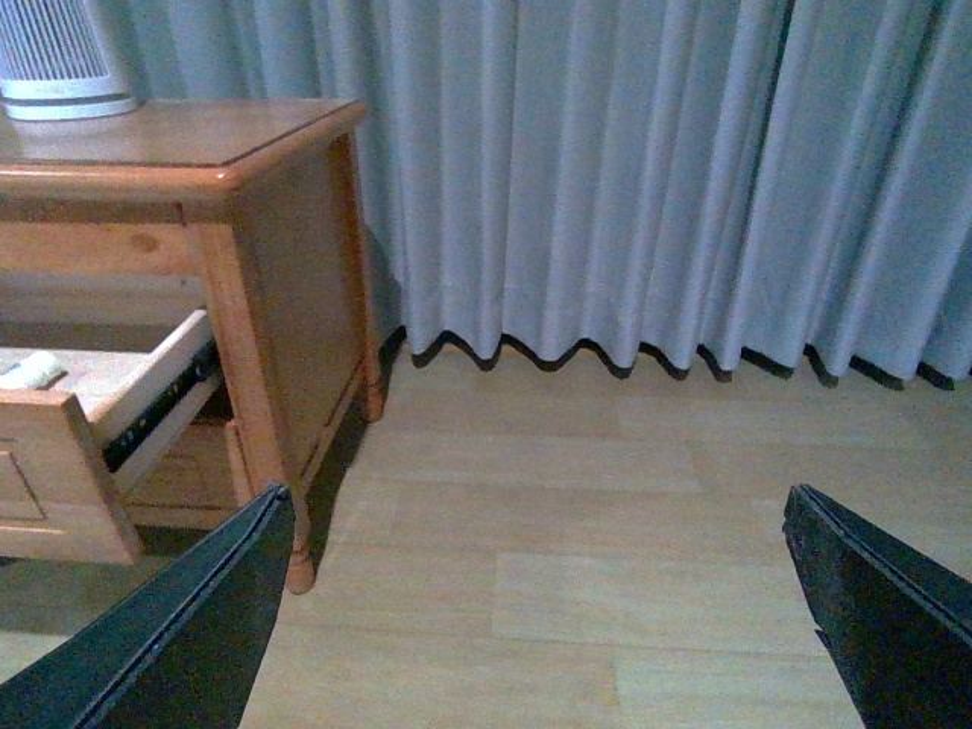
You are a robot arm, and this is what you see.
Measured at the fingertips, my distance to the drawer @ (82, 439) is 15 inches.
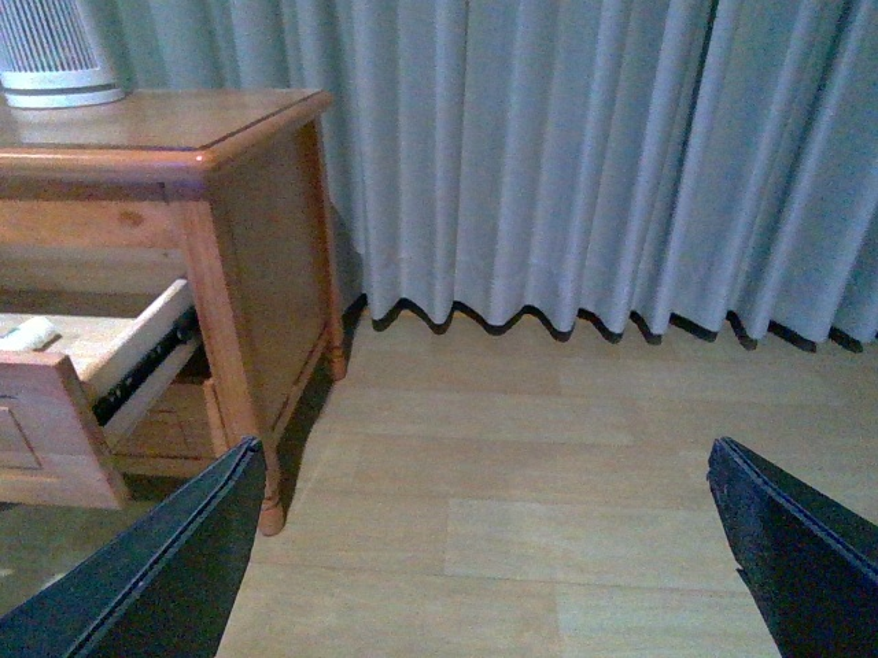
Measured at the fingertips, my distance to the drawer @ (74, 396) is 15 inches.
